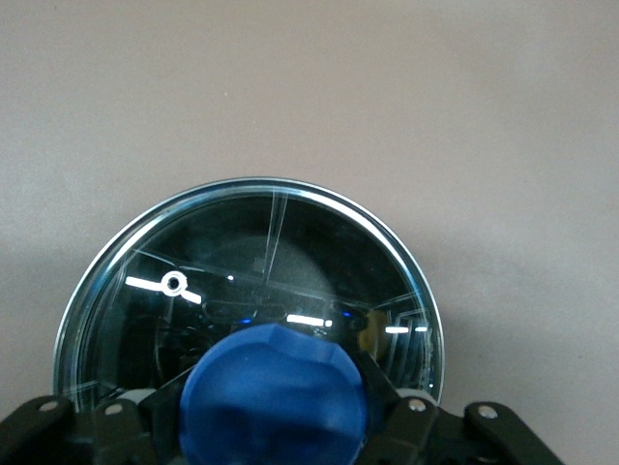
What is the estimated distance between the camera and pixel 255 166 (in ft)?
0.871

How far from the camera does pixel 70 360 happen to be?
15.6 centimetres

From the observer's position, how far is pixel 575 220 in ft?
0.961

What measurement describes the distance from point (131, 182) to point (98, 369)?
13.3cm

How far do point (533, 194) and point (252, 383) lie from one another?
269 millimetres

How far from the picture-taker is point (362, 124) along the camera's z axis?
10.99 inches

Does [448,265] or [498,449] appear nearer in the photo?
[498,449]

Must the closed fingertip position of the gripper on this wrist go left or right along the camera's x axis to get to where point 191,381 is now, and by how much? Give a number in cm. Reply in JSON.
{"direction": "left", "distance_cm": 2.8}

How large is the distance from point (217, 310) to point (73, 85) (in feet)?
0.643

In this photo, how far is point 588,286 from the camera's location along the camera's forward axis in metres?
0.288

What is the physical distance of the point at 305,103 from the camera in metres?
0.275

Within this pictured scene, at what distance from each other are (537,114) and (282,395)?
301 millimetres

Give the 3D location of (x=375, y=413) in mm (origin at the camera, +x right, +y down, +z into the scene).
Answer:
(19, 53, 112)

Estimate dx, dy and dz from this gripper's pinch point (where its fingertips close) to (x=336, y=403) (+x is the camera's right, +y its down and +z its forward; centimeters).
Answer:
(1.8, -0.9, -4.4)

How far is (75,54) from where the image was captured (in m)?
0.258

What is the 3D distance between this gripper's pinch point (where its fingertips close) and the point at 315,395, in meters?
0.047

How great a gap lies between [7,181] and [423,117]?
0.961 ft

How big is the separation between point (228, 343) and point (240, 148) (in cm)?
17.5

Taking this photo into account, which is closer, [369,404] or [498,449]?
[498,449]

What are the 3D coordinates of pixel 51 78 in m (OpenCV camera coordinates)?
(-0.178, -0.108, 0.254)

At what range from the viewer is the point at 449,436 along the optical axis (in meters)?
0.099

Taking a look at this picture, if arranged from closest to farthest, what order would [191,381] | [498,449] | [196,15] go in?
[498,449] → [191,381] → [196,15]

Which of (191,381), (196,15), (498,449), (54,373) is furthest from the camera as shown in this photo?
(196,15)

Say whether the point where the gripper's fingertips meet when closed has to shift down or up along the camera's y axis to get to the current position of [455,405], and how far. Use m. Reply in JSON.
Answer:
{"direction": "down", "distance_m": 0.058}

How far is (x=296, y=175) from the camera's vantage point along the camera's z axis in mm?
268

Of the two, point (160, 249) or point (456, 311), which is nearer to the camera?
point (160, 249)

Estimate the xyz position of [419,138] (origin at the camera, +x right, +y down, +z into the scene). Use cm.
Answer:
(8.1, -7.5, 28.4)
